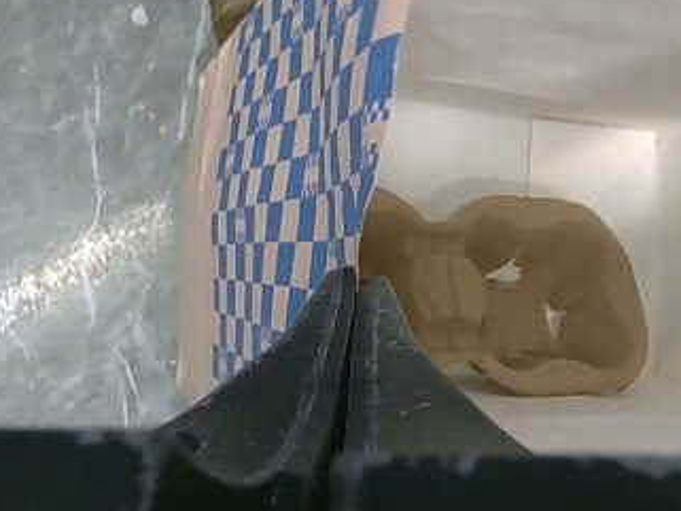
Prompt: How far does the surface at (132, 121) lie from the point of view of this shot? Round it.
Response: 44 cm.

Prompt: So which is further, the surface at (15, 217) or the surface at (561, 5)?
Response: The surface at (15, 217).

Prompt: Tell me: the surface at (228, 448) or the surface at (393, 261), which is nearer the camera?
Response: The surface at (228, 448).

